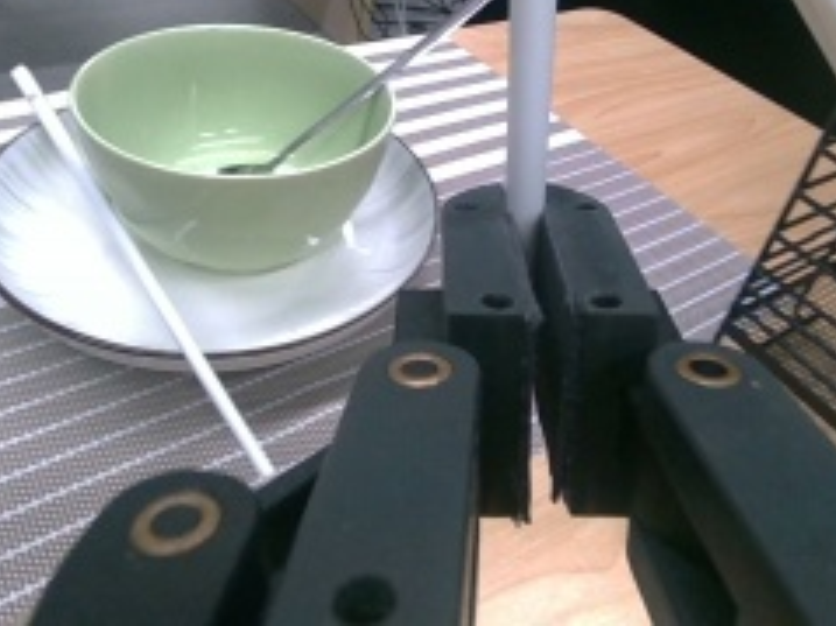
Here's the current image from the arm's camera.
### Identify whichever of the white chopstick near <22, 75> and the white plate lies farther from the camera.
The white chopstick

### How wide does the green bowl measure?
4.0 in

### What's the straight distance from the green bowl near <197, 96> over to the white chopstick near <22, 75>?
3.2 in

